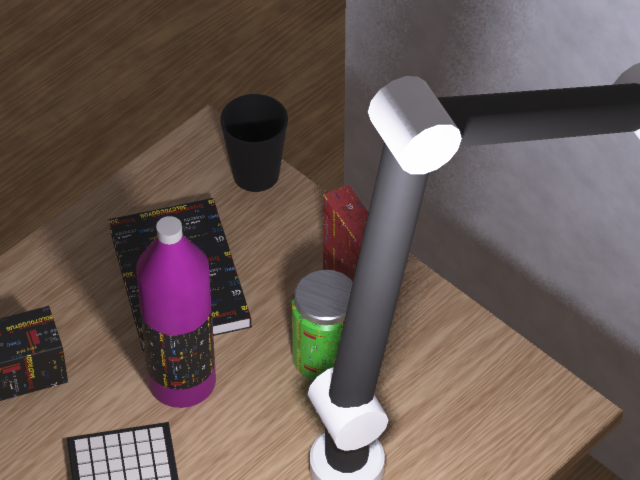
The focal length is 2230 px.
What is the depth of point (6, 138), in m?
4.019
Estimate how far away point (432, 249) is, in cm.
357.0
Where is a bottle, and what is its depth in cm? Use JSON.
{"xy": [176, 317], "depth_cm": 270.3}
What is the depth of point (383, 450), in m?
2.770
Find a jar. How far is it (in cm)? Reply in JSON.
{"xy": [318, 320], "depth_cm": 277.3}
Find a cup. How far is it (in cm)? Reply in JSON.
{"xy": [254, 140], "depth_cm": 309.5}
